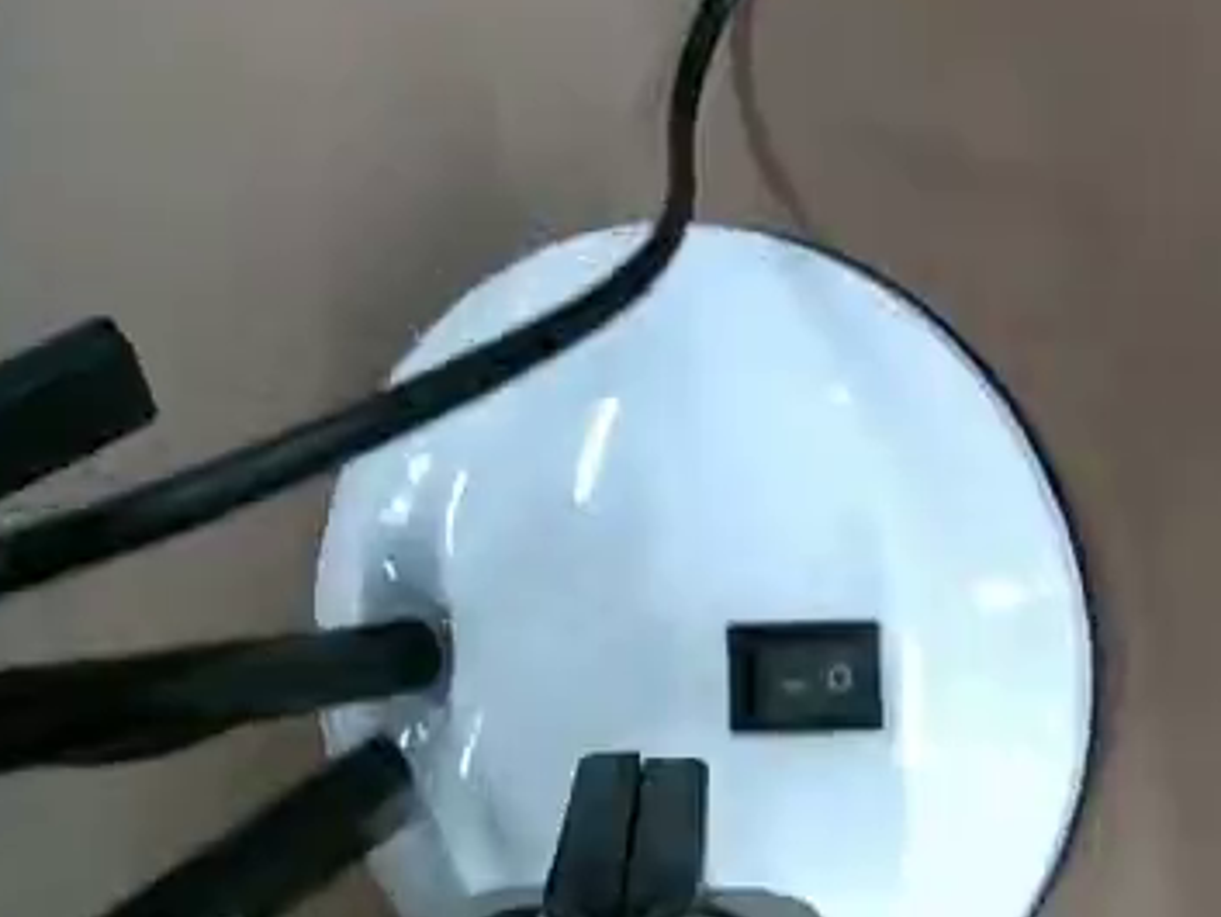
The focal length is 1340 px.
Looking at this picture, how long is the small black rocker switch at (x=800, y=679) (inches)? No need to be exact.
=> Estimated 1 in.
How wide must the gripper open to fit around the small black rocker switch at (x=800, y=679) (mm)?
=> I'd estimate 16 mm.
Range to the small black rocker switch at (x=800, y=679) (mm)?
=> 199 mm, roughly.
